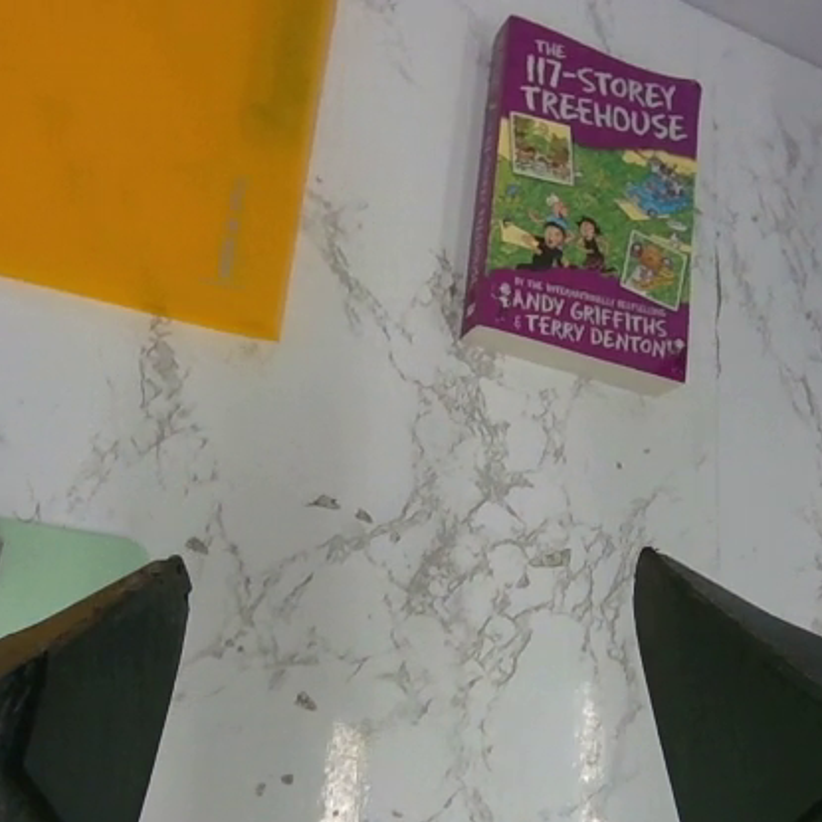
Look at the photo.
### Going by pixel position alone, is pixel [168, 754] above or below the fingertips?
Below.

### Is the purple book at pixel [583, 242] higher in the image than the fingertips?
Yes.

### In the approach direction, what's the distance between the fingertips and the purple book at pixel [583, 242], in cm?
29.3 cm.

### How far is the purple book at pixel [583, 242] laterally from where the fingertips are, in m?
Right: 0.095 m.

